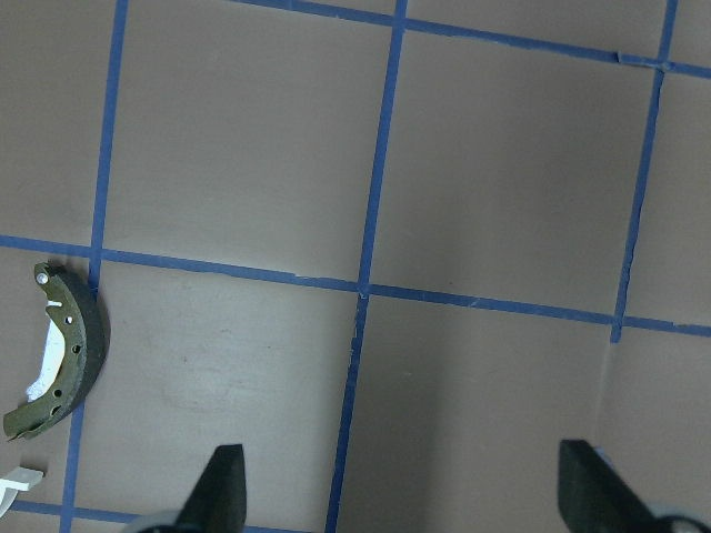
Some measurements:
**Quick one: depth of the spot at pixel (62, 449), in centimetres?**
46.5 cm

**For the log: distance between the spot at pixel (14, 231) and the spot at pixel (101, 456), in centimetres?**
21.6 cm

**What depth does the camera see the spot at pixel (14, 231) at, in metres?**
0.450 m

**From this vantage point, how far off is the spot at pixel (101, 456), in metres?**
0.467 m

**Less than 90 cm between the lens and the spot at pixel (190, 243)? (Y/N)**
Y

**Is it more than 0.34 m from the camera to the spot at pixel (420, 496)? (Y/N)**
Y

